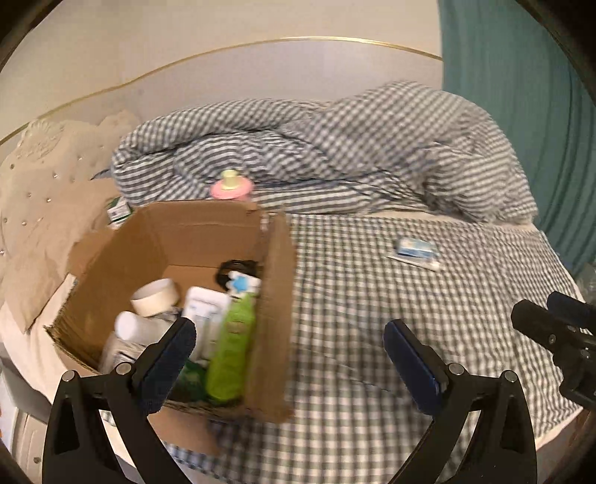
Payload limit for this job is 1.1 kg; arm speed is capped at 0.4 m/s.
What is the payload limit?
The payload limit is 1.1 kg.
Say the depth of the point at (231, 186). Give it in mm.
about 415 millimeters
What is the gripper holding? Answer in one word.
Nothing
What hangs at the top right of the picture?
A teal curtain hangs there.
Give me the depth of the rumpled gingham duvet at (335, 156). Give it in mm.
about 454 millimeters
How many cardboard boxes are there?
There is one cardboard box.
